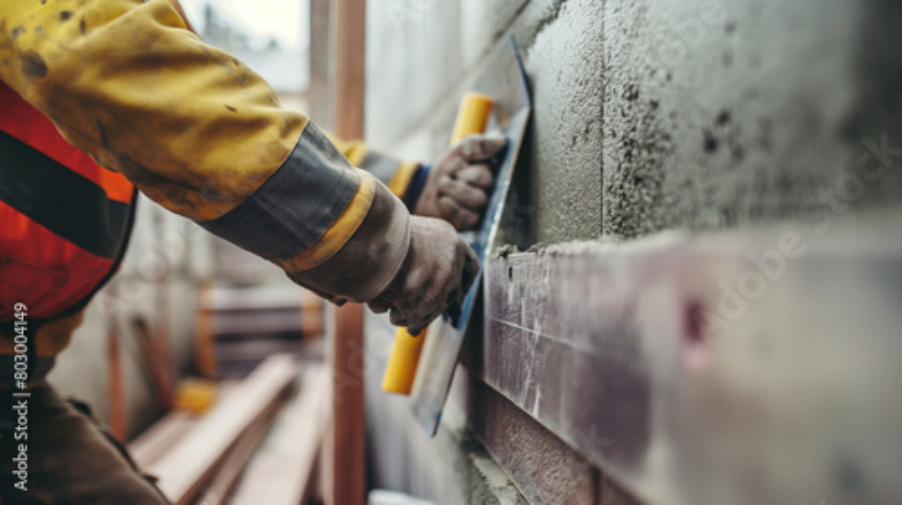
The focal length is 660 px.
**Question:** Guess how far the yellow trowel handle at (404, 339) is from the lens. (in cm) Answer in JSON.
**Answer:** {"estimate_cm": 63.5}

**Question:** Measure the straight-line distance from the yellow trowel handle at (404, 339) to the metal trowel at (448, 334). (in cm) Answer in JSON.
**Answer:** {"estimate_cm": 6.0}

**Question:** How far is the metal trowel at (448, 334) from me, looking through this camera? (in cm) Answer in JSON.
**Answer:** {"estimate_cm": 59.3}

